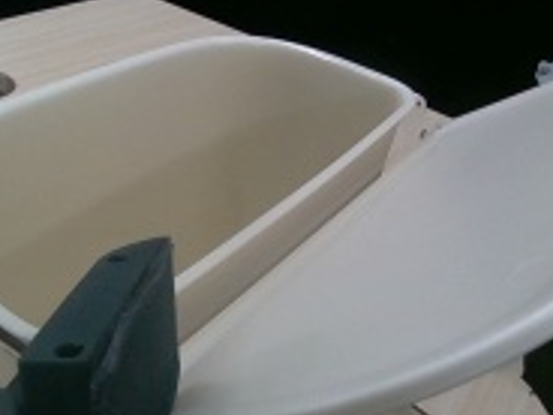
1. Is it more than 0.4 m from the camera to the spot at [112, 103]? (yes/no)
No
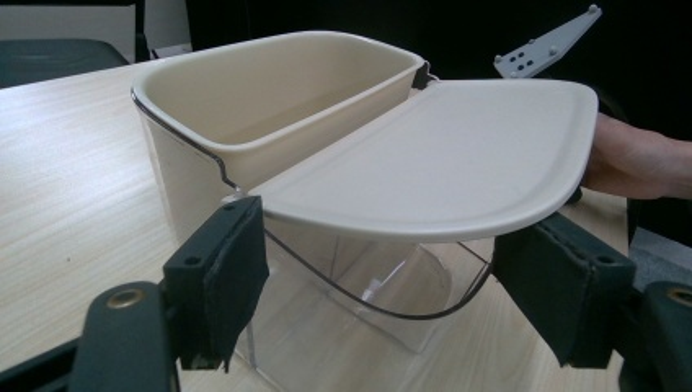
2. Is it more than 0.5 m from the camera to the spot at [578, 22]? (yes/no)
No
